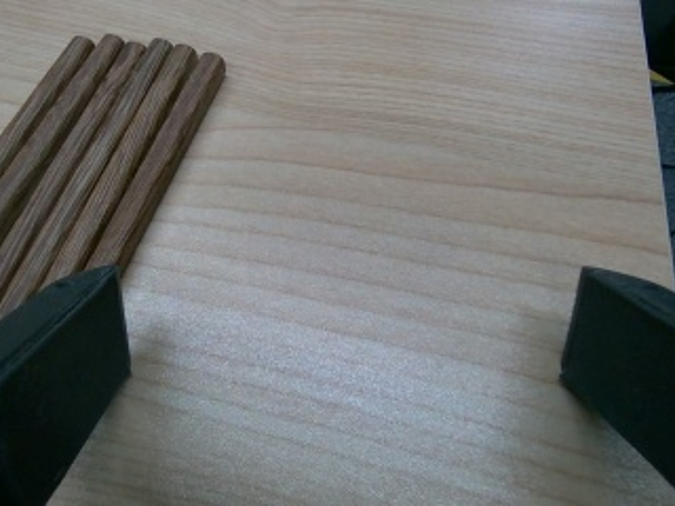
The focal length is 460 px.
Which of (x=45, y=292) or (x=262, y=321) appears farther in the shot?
(x=262, y=321)

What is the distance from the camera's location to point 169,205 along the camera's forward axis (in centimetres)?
11.3

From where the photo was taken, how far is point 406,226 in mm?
115

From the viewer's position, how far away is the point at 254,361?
3.83 inches

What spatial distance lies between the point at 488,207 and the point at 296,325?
0.057 m

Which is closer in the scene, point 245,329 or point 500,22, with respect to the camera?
point 245,329

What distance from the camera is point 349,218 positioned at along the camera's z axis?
0.115 meters

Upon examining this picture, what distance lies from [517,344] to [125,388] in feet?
0.278

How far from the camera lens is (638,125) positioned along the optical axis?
5.26 inches

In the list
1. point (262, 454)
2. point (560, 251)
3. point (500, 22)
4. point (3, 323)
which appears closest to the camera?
point (3, 323)

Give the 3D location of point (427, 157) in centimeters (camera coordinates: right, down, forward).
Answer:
(2.4, -2.6, 12.4)

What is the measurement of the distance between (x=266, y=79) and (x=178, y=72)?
25mm

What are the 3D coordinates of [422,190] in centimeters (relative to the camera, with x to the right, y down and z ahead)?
(2.2, -1.6, 12.0)

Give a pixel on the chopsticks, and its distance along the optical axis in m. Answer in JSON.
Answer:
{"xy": [58, 199], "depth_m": 0.106}

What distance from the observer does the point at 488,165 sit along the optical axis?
4.90 inches

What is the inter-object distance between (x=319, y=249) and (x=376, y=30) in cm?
8.0

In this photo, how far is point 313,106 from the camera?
0.130m

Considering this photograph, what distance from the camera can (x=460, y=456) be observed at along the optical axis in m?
0.092
